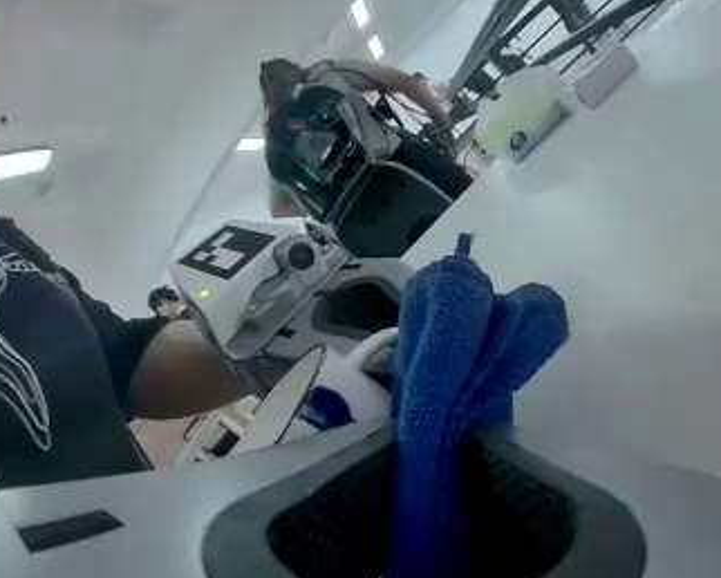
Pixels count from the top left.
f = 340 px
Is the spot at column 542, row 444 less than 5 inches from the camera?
yes
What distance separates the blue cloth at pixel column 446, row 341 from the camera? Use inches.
3.7 inches
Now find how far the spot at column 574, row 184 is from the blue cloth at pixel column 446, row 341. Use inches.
9.7 inches
